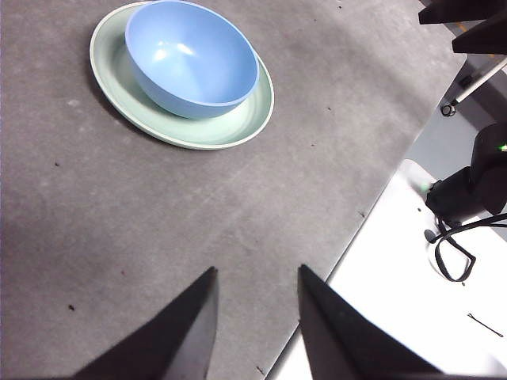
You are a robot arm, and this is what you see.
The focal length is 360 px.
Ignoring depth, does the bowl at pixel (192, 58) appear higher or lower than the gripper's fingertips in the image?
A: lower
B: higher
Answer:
B
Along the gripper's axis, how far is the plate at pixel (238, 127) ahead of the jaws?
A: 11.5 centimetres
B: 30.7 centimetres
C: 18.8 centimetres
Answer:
B
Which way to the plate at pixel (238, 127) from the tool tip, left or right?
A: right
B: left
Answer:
B
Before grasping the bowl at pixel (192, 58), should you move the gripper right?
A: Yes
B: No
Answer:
B
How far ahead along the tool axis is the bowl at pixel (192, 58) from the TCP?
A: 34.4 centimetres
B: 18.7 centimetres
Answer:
A
